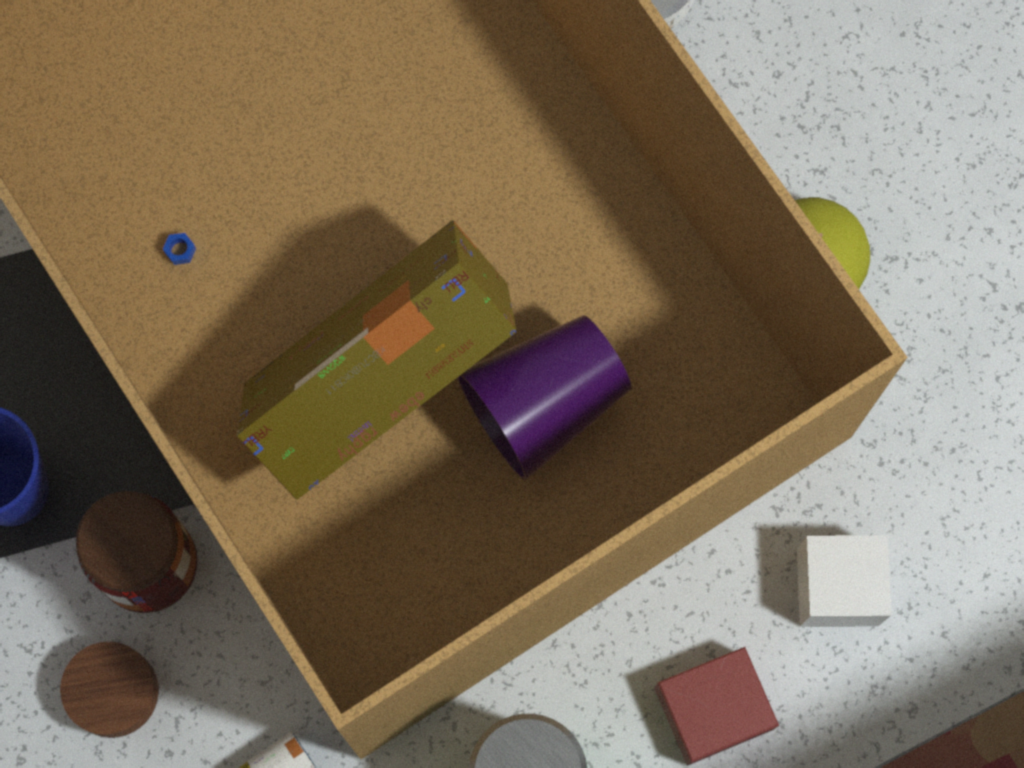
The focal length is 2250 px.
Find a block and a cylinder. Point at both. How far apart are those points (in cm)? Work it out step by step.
Block: at (716, 706), depth ~ 146.5 cm
Cylinder: at (109, 689), depth ~ 147.7 cm
Difference in the image plane ~ 39.8 cm
Depth difference = 147.7 - 146.5 = 1.2 cm
Distance = sqrt(difference in the image plane**2 + depth difference**2) = sqrt(39.8**2 + 1.2**2) = 39.8 cm
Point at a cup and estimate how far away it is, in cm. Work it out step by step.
Location: (545, 392)
Edge pixels: (518, 344), (578, 434)
Size in the image = sqrt((578 - 518)**2 + (434 - 344)**2) = 108 px
True size ~ 7.2 cm
Distance = focal length * true size / size in the image = 2250 * 7.2 / 108 = 150.0 cm
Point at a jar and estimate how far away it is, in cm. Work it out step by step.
Location: (136, 551)
Edge pixels: (99, 589), (174, 514)
Size in the image = sqrt((174 - 99)**2 + (589 - 514)**2) = 106 px
True size ~ 6.7 cm
Distance = focal length * true size / size in the image = 2250 * 6.7 / 106 = 142.2 cm
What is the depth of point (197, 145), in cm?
159.2
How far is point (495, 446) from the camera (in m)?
1.540
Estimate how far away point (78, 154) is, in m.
1.590
